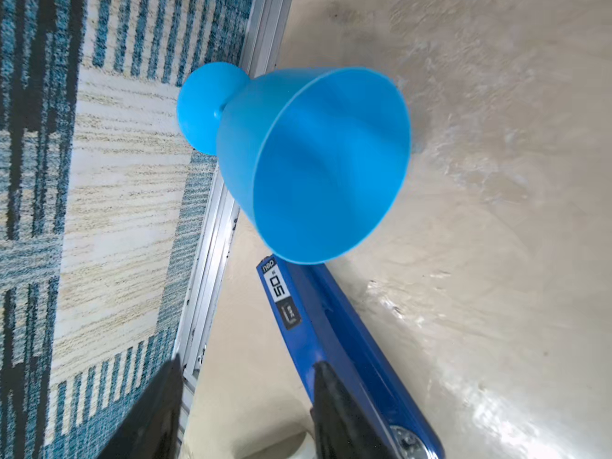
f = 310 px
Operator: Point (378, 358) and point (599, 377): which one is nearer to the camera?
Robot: point (599, 377)
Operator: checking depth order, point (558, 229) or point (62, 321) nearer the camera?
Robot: point (558, 229)
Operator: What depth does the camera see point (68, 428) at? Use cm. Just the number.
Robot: 28.1
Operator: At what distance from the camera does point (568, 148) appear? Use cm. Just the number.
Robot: 16.1
